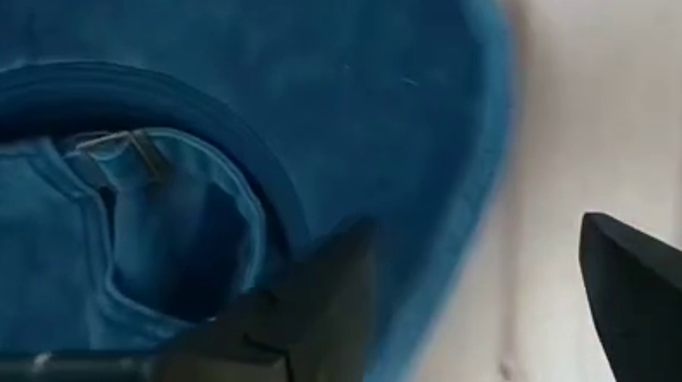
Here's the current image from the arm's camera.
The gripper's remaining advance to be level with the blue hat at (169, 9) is 4.9 cm.
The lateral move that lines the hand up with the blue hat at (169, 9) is 7.6 cm to the left.
